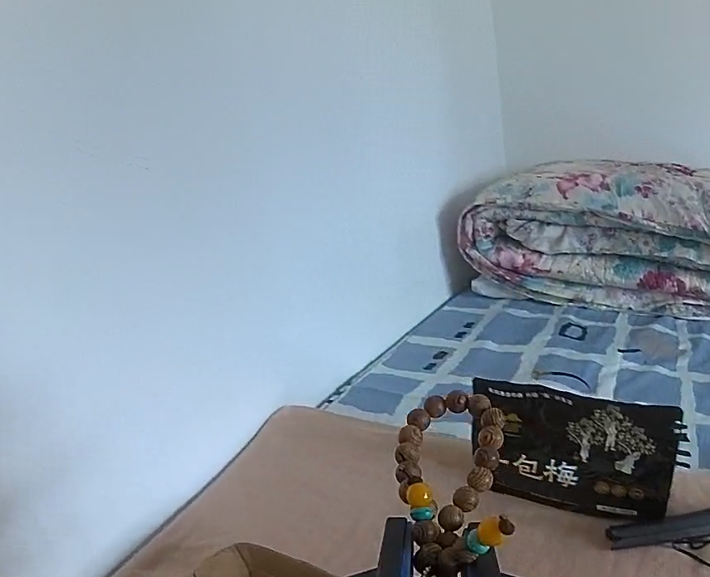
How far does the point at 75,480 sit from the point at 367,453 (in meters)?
0.394

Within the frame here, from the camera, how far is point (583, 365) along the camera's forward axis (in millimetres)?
850

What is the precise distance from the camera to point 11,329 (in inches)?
17.82

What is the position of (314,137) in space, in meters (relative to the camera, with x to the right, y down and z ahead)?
(-0.073, -0.259, 0.846)

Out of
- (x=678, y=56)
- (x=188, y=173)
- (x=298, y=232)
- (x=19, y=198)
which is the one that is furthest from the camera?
(x=678, y=56)

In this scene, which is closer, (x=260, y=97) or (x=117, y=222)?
(x=117, y=222)

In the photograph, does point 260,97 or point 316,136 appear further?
point 316,136

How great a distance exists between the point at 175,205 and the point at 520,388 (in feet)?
1.561

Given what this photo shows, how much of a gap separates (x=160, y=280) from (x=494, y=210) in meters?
0.790

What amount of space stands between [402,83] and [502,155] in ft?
2.088

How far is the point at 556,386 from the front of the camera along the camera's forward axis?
785 mm

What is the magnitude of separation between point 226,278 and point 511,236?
0.702 m

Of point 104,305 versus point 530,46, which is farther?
point 530,46

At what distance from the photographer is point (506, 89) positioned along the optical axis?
151.6cm

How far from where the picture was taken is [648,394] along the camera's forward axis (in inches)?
28.73

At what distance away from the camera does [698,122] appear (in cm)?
121.0

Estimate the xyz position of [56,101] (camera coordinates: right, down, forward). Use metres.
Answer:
(-0.332, -0.223, 0.474)

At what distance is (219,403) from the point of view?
2.305 ft

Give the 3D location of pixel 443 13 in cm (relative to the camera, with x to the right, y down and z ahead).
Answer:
(19.6, -73.1, 118.9)

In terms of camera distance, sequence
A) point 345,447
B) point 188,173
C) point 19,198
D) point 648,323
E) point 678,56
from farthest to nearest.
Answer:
point 678,56 → point 648,323 → point 345,447 → point 188,173 → point 19,198

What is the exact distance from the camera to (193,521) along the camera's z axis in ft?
1.937

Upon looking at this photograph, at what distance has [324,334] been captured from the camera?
0.898 meters

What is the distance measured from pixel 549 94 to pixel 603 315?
0.782 meters
